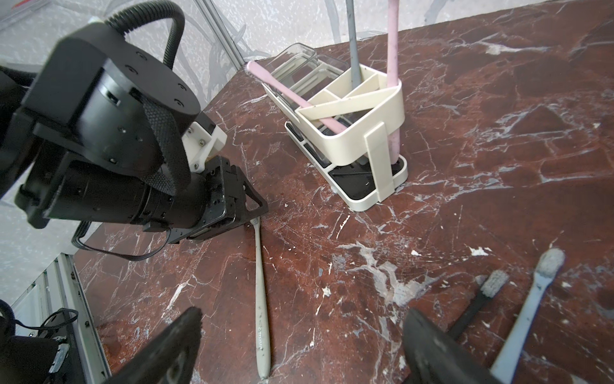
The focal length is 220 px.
Where does the toothbrush at <553, 258> sit laterally compared with the fingertips in m? Leave out the unit. Positive means left.
Answer: -0.186
From the fingertips, how far forward (along the gripper axis) is the toothbrush at <553, 258> in m? Leave out the unit.
Answer: 0.061
